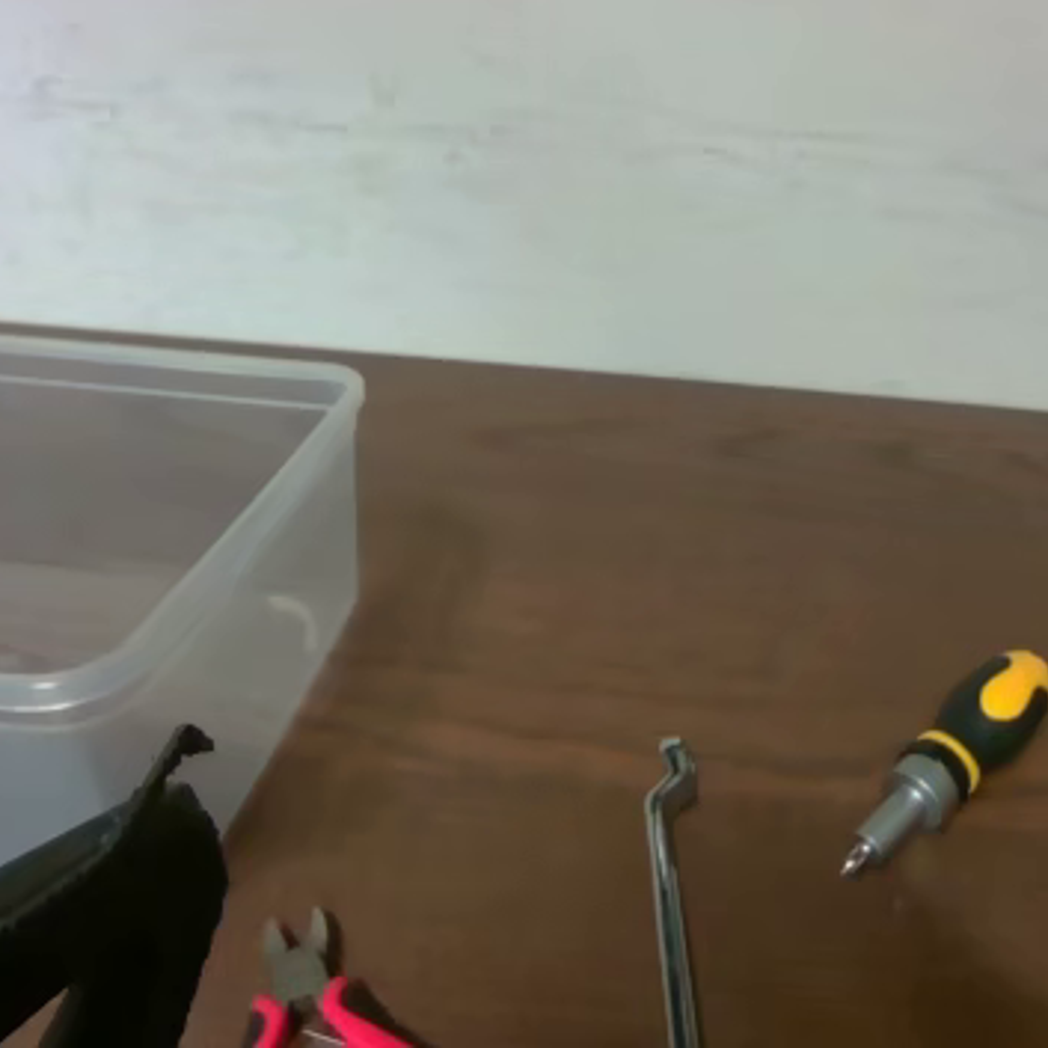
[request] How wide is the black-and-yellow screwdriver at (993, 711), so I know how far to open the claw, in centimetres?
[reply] 2.5 cm
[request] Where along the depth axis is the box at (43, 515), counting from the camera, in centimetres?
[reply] 36.1 cm
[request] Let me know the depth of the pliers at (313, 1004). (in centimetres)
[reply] 24.6 cm
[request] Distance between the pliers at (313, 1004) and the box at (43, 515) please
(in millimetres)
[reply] 223 mm
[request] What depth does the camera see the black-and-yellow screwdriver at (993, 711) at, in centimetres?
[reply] 33.1 cm
